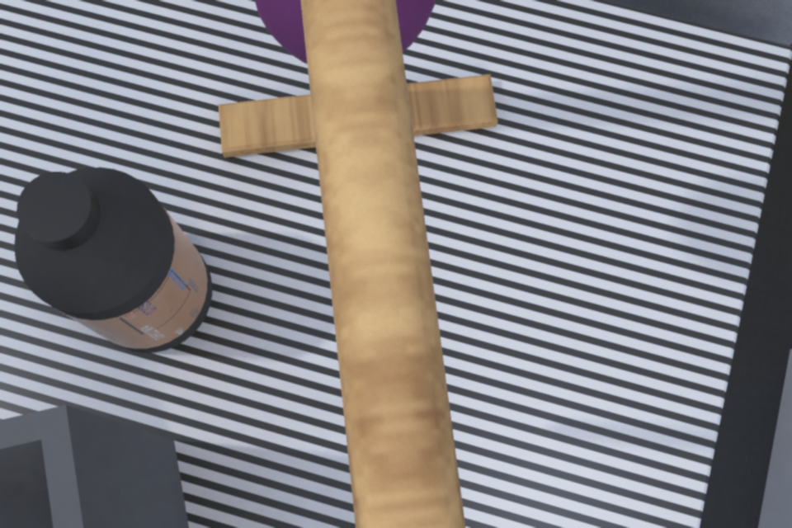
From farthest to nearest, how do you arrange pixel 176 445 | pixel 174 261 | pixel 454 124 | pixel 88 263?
pixel 454 124
pixel 176 445
pixel 174 261
pixel 88 263

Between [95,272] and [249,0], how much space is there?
0.793 ft

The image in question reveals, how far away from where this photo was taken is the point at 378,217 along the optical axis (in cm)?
19.0

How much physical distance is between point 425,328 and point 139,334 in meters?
0.318

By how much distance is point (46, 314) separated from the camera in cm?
52.8

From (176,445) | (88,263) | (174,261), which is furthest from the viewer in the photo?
(176,445)

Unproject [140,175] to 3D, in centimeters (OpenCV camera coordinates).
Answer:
(-14.9, -5.2, 54.9)

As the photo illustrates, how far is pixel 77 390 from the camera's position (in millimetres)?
517

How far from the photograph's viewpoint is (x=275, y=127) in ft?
1.783

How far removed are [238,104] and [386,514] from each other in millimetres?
406

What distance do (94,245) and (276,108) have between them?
17.9cm

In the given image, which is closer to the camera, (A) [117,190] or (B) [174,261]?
(A) [117,190]

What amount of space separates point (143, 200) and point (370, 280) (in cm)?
26.3

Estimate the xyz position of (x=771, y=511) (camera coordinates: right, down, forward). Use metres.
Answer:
(0.455, 0.299, 1.142)

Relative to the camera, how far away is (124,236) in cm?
40.8

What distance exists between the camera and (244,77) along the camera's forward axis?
1.852 ft

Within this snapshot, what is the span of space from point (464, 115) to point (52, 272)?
249 mm

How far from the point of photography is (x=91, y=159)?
552 mm

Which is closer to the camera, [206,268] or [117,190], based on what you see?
[117,190]

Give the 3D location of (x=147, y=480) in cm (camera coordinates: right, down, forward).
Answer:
(-11.5, 10.0, 43.6)

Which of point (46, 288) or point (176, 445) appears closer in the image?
point (46, 288)

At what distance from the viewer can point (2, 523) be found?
49.7cm

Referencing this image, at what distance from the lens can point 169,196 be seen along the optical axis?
0.546 m
